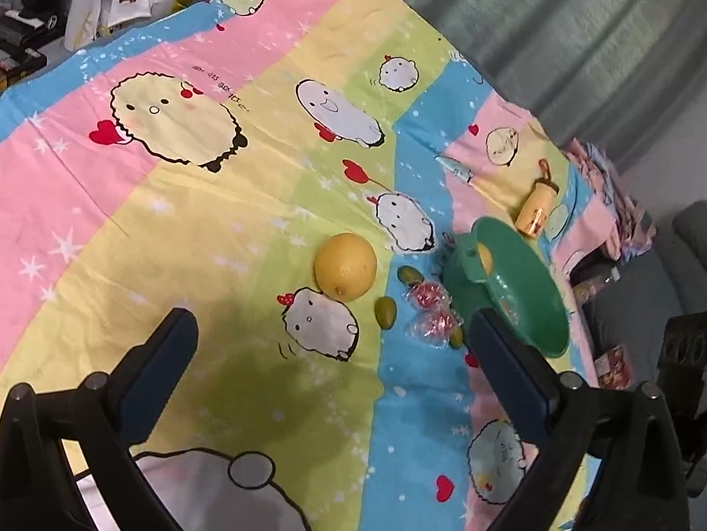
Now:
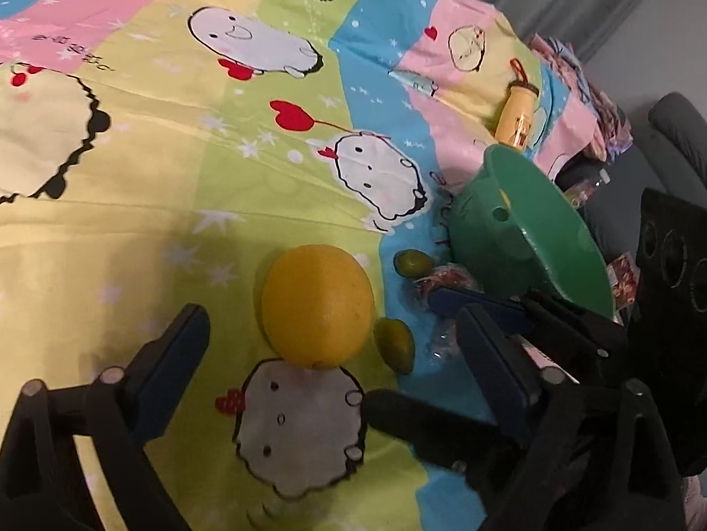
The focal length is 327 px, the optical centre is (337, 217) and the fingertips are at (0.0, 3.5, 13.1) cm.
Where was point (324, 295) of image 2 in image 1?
[345, 257]
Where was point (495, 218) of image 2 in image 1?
[466, 255]
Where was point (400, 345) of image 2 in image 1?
[386, 311]
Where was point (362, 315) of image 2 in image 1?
[365, 275]
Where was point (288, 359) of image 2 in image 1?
[322, 291]
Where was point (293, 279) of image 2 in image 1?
[332, 249]
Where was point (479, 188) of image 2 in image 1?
[463, 239]
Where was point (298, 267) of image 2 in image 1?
[337, 243]
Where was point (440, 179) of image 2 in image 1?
[449, 238]
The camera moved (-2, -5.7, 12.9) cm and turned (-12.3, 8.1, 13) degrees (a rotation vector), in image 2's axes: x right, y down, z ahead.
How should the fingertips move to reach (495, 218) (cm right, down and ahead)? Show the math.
Same point in image 1: (466, 255)
Lens distortion: small
Corrected for the turn = (466, 255) rotated by (12.3, -8.1, -13) degrees = (413, 161)
Parallax in x = 413 - 495 = -82 px
Pixels from centre = 413 - 337 = 76 px
Depth = (focal length * move right - pixels from centre * move ahead) / parallax = (327 * (-2) - 76 * 12.9) / (-82) = (-654 - 980.4) / (-82) = -1634.4 / (-82) = 19.9 cm
Right of the camera ~ 10.4 cm
Down from the camera ~ 0.1 cm
Offset = (right, down, depth) - fingertips = (10.4, 0.1, 19.9) - (0.0, 3.5, 13.1) = (10.4, -3.4, 6.8) cm
Between the fingers? no
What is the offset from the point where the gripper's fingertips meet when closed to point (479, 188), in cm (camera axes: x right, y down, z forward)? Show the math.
Same point in image 1: (463, 239)
Lens distortion: small
Corrected for the turn = (463, 239) rotated by (12.3, -8.1, -13) degrees = (408, 146)
Parallax in x = 408 - 479 = -71 px
Pixels from centre = 408 - 337 = 71 px
Depth = (focal length * move right - pixels from centre * move ahead) / parallax = (327 * (-2) - 71 * 12.9) / (-71) = (-654 - 915.9) / (-71) = -1569.9 / (-71) = 22.1 cm
Right of the camera ~ 10.3 cm
Down from the camera ~ -2.1 cm
Offset = (right, down, depth) - fingertips = (10.3, -2.1, 22.1) - (0.0, 3.5, 13.1) = (10.3, -5.6, 9.0) cm
Between the fingers? no
